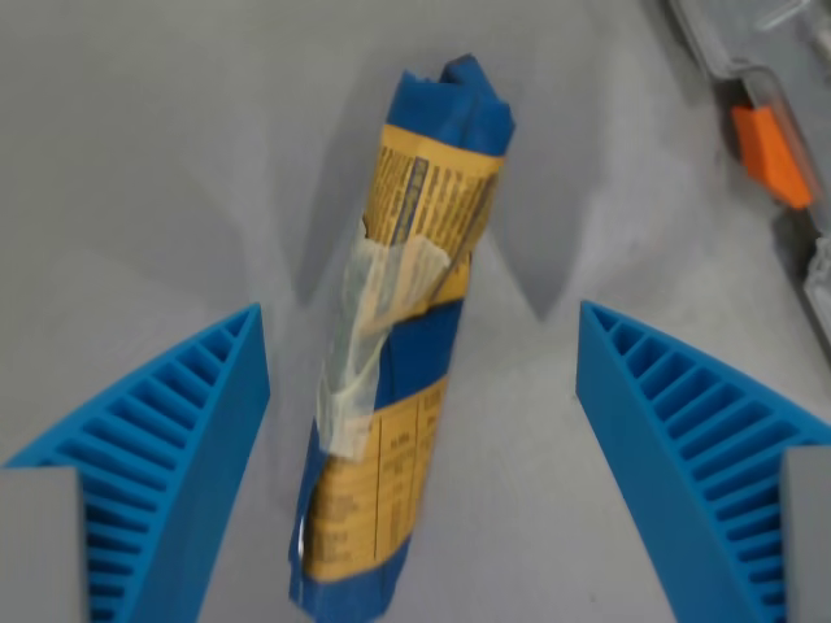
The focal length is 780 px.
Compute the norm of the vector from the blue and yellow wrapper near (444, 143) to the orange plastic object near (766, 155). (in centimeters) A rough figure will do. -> 8
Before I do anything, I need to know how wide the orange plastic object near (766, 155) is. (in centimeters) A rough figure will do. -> 1
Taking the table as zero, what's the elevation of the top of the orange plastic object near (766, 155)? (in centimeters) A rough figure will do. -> 2
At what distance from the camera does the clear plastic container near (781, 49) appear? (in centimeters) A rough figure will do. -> 18
